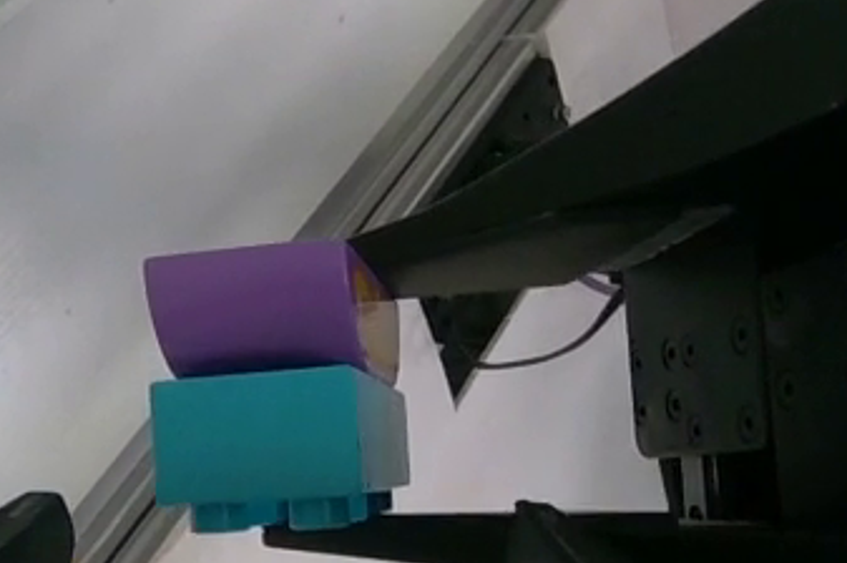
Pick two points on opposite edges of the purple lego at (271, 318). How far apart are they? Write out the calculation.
Actual size ≈ 1.9 cm
Endpoints: (271, 245), (271, 368)
Apparent size = 368 - 245 = 123 px
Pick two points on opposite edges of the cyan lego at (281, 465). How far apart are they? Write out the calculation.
Actual size ≈ 2.3 cm
Endpoints: (275, 373), (286, 521)
Apparent size = sqrt((286 - 275)^2 + (521 - 373)^2) = 148 px
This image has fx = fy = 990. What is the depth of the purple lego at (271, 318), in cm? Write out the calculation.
Depth = focal length * actual size / apparent size = 990 * 1.9 / 123 = 15.3 cm
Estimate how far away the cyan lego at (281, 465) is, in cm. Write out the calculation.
Depth = focal length * actual size / apparent size = 990 * 2.3 / 148 = 15.4 cm
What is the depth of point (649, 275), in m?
0.196
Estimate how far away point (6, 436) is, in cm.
35.4
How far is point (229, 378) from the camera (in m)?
0.149
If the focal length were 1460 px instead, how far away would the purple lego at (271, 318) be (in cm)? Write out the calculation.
Depth = focal length * actual size / apparent size = 1460 * 1.9 / 123 = 22.6 cm
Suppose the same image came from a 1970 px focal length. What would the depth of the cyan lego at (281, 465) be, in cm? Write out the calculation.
Depth = focal length * actual size / apparent size = 1970 * 2.3 / 148 = 30.6 cm
